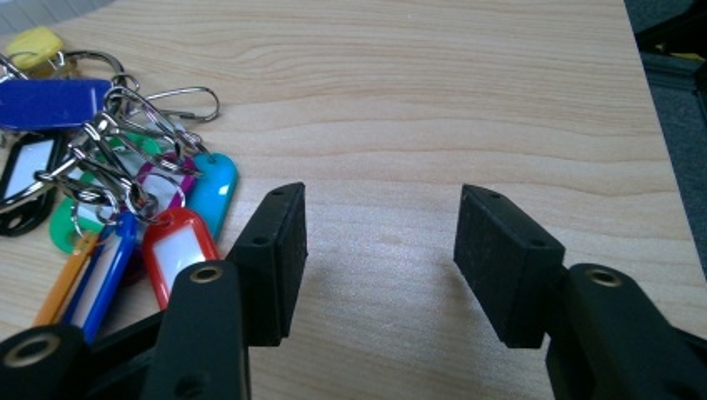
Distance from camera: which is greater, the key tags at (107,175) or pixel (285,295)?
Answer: The key tags at (107,175)
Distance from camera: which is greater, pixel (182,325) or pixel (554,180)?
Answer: Pixel (554,180)
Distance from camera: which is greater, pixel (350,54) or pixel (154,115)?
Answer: Pixel (350,54)
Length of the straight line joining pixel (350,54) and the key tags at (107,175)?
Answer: 112mm
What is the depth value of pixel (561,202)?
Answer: 125mm
